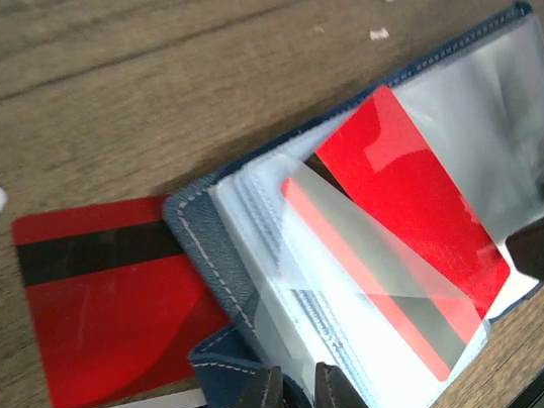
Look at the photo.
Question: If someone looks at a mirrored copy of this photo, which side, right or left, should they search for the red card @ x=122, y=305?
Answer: right

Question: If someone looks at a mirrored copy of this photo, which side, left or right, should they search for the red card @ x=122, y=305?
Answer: right

